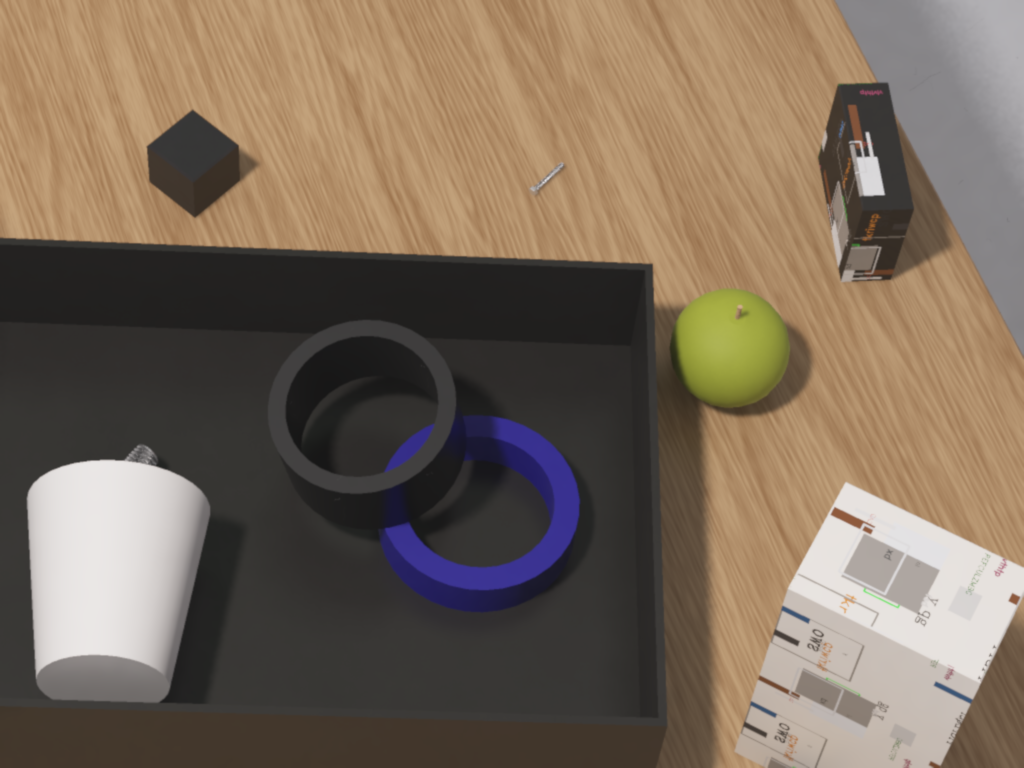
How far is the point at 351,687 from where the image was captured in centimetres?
133.5

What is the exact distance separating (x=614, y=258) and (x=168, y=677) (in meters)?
0.366

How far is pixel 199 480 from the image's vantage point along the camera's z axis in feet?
4.564

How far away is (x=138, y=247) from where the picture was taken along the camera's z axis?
1378 millimetres

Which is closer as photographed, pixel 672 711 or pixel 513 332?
pixel 672 711

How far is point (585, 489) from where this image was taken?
4.605ft

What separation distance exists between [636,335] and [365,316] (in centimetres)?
14.3

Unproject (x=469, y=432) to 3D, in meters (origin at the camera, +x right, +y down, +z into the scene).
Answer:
(-0.022, 0.025, 1.389)

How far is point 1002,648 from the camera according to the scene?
137.4 centimetres

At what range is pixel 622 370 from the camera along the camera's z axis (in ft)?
4.737

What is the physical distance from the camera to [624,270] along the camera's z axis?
1.392 meters

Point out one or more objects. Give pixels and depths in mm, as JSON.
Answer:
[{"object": "block", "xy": [193, 163], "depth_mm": 1457}, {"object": "cup", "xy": [112, 577], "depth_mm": 1268}]

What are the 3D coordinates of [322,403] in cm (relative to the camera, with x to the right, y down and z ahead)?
(-9.9, 1.0, 142.0)

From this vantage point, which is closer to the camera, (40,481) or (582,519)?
(40,481)

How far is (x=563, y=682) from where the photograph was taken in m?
1.344

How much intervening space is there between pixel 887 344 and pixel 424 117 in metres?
0.290

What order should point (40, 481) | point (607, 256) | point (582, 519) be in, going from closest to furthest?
point (40, 481) → point (582, 519) → point (607, 256)

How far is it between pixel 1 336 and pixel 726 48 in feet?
1.478
